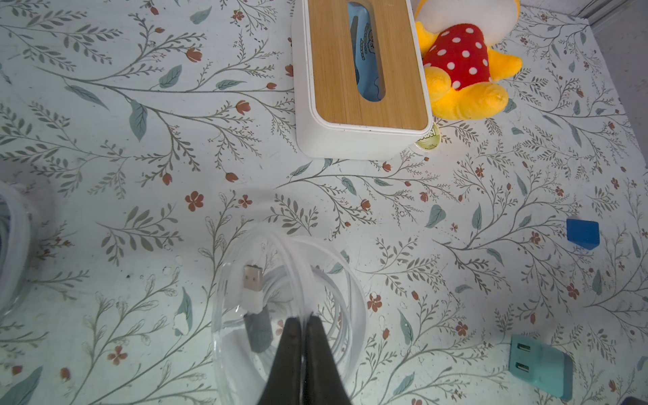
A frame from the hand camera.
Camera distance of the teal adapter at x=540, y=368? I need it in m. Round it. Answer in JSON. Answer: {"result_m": 0.22}
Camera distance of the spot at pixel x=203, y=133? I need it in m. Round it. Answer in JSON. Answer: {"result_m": 0.22}
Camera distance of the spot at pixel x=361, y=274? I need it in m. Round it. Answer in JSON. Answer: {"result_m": 0.22}
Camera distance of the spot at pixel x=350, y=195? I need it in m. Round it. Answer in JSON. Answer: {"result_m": 0.24}
